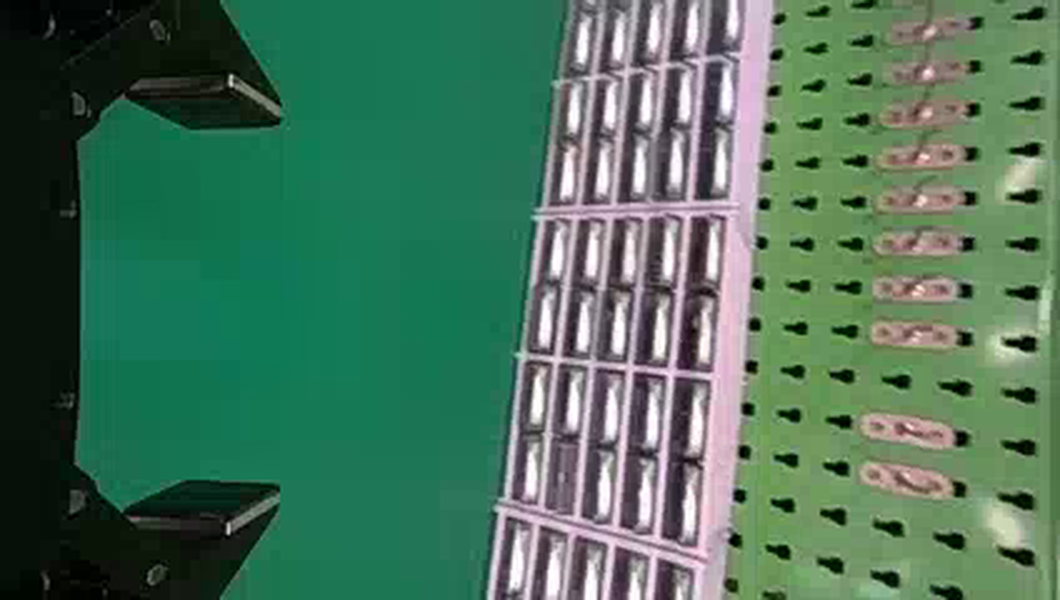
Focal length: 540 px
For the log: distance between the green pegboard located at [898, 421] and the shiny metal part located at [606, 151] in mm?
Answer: My estimate is 421mm.
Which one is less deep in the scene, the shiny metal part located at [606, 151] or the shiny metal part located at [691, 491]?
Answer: The shiny metal part located at [691, 491], it seems.
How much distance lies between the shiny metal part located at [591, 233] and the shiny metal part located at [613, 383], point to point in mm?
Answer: They're about 164mm apart.
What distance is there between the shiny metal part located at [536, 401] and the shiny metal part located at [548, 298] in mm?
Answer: Approximately 113mm.
